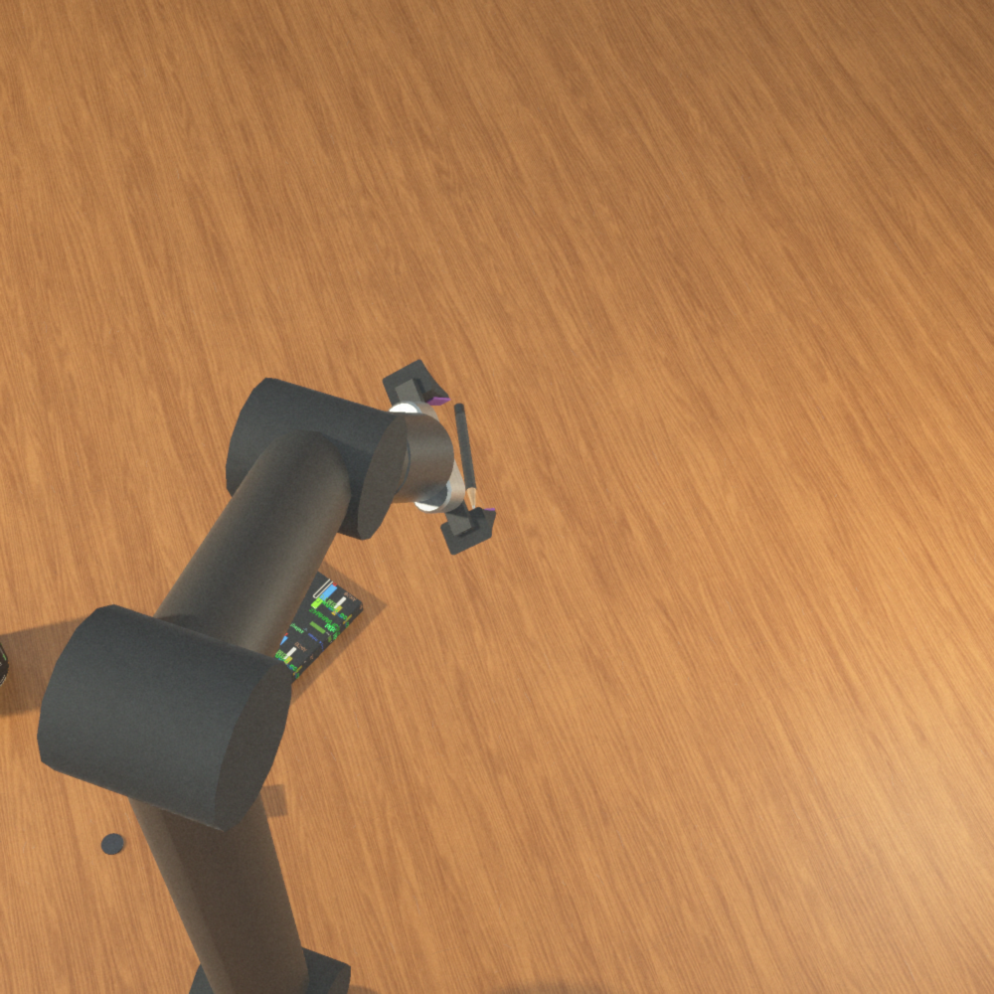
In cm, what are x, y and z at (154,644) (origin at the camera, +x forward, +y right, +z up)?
(82.8, -17.7, -7.6)

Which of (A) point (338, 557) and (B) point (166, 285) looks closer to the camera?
(A) point (338, 557)

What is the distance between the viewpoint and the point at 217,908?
99.1 centimetres

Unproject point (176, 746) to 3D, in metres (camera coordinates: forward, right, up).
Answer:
(0.801, -0.161, -0.125)

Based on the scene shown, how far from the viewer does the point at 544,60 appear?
2.131 m

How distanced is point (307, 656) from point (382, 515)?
460 mm

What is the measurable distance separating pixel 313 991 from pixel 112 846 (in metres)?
0.354

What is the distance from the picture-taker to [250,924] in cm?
103.1

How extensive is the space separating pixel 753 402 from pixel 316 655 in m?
0.577

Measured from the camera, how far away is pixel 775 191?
1996 mm

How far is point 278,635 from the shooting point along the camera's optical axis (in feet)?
3.049

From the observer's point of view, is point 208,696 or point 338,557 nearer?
point 208,696

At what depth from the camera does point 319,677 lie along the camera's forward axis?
1597 millimetres

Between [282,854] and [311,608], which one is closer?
[282,854]

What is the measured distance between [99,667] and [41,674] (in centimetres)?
82.3

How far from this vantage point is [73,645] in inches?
32.42

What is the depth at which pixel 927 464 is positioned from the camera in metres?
1.756
